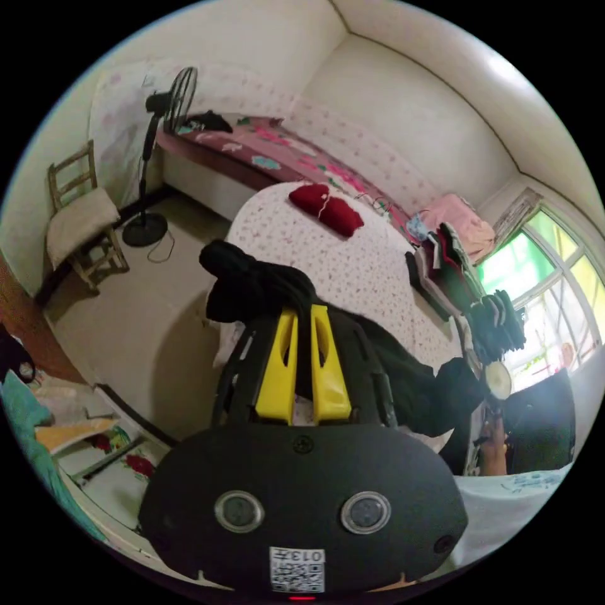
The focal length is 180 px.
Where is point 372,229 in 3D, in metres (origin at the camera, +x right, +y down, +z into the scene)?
(0.327, -0.372, 0.773)

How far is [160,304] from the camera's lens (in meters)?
0.823

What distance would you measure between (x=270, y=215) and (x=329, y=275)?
235 millimetres

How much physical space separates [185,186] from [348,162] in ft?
6.818

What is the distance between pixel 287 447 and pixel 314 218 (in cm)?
60.4

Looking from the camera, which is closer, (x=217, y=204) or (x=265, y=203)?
(x=265, y=203)

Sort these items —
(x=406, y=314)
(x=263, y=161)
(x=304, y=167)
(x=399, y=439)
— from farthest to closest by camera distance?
(x=304, y=167)
(x=263, y=161)
(x=406, y=314)
(x=399, y=439)

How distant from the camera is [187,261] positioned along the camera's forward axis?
1018 mm

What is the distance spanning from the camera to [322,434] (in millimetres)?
49

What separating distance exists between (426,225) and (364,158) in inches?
48.01

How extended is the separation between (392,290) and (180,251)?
1.295 m

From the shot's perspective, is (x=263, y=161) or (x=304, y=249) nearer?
(x=304, y=249)

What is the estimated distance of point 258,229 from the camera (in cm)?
39.9

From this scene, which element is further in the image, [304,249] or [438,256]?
[438,256]

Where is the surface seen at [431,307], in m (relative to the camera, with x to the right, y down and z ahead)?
(0.592, 0.004, 0.707)

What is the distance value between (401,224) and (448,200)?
1.028 m

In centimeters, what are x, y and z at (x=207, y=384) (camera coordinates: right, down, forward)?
(-50.7, 40.0, 79.0)

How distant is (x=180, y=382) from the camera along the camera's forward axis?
2.370ft

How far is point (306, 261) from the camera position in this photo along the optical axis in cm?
42.6

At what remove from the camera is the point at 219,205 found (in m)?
1.032

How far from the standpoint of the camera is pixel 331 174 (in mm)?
1248

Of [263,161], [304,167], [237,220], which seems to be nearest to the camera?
[237,220]

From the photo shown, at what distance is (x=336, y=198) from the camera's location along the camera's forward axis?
1.740 feet
